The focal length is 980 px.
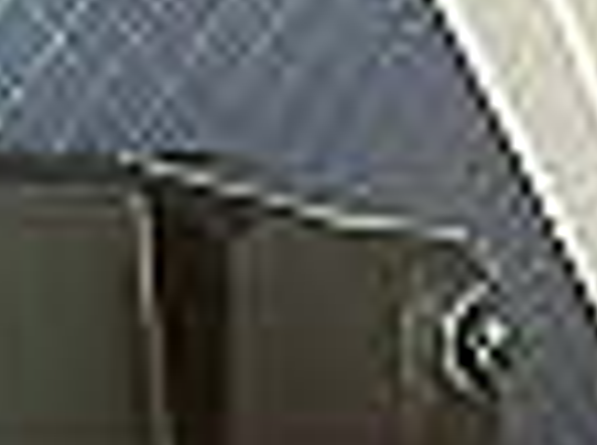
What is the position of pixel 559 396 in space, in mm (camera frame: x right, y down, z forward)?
(313, 215, 1349)

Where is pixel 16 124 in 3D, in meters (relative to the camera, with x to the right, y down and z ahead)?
(-0.194, -0.067, 0.653)

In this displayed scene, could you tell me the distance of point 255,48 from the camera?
2.753 ft

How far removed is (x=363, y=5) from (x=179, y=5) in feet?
0.808

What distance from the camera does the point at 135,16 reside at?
73.0 centimetres

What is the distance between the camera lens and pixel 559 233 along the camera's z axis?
1314 millimetres

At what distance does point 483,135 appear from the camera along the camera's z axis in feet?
3.760

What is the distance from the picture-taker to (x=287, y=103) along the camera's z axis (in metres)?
0.879

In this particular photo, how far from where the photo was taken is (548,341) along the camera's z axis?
130.7 centimetres

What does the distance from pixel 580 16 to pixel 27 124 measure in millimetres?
583

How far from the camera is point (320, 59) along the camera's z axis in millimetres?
911

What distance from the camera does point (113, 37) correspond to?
2.350 ft

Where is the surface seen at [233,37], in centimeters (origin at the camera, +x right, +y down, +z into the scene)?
(-5.4, -15.4, 81.8)

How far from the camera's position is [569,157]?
1188 millimetres
